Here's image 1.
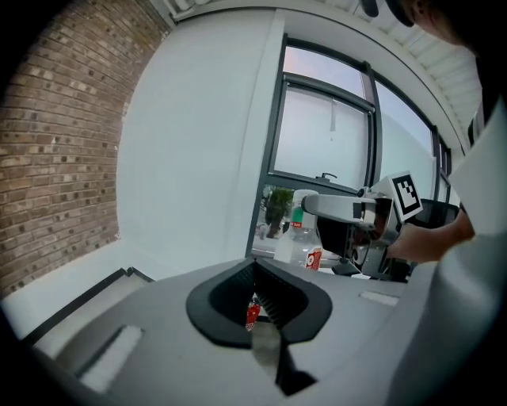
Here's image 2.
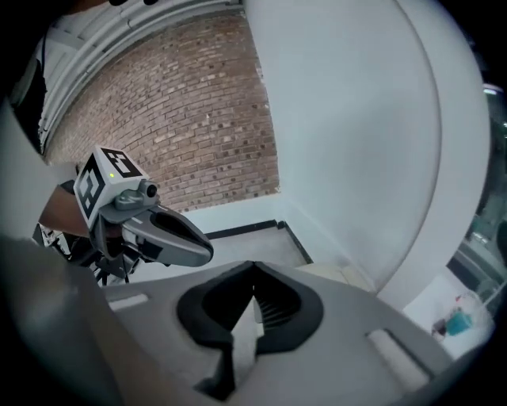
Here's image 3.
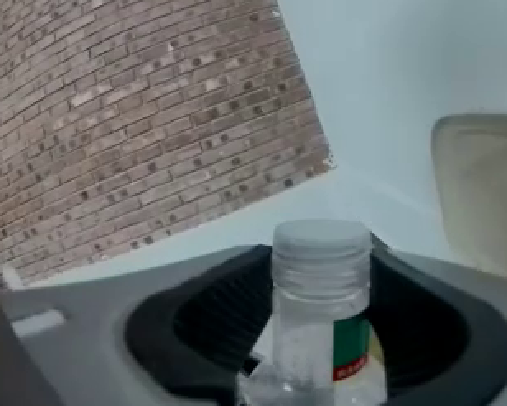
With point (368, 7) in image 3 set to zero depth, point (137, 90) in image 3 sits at 67 cm.
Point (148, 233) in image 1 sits 69 cm from the camera.
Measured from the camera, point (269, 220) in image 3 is 121 cm away.
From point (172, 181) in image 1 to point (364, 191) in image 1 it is 79 cm.
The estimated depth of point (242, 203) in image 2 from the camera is 116 cm.
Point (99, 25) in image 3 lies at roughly 93 cm from the camera.
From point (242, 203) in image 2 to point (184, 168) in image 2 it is 63 cm.
